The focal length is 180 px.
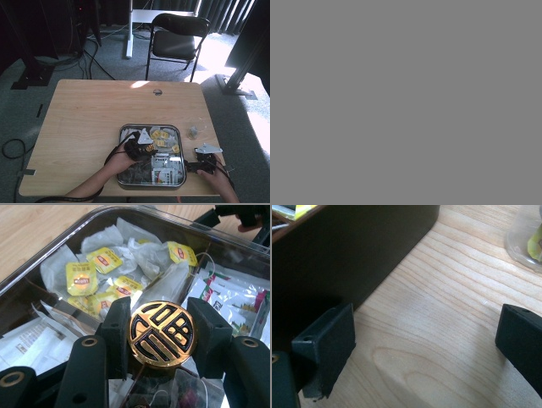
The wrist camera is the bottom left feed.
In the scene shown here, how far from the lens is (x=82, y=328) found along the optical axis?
141 millimetres

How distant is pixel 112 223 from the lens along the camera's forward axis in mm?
210

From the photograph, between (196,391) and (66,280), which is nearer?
(196,391)

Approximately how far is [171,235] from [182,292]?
0.254 feet

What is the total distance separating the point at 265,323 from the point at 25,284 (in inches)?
7.63

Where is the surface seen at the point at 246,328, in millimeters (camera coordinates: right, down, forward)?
(90, 18, 143)

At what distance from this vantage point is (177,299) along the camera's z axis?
5.92 inches

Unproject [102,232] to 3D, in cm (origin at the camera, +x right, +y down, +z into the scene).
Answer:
(-3.6, -8.2, 20.4)

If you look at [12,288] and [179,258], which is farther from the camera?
[179,258]

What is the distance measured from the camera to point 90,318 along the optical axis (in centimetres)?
14.2

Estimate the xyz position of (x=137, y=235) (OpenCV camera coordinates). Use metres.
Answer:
(0.003, -0.082, 0.209)

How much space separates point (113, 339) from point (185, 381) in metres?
0.071

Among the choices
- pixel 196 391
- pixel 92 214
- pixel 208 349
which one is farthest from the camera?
pixel 92 214

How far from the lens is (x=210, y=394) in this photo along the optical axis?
0.114 m

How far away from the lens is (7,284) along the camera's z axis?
147 millimetres

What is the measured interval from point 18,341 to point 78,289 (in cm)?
6.8

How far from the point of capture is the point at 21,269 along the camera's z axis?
154 millimetres

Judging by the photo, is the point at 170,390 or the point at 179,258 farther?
the point at 179,258

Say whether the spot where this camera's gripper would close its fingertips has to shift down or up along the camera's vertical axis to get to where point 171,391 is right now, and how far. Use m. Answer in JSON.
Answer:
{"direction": "down", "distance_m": 0.050}

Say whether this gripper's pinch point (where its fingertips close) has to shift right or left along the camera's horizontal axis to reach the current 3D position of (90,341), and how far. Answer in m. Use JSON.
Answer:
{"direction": "left", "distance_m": 0.032}

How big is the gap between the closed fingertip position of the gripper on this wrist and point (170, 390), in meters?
0.052

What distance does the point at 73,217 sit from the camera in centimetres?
29.2

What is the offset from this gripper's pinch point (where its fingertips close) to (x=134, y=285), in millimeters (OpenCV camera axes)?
(-14, -28, 72)

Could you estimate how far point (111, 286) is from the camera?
0.591 feet

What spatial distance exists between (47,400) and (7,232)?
29.9 centimetres

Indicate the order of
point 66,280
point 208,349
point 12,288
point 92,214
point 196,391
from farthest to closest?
point 92,214 > point 66,280 > point 12,288 > point 196,391 > point 208,349

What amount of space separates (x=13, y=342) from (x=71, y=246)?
0.336 feet
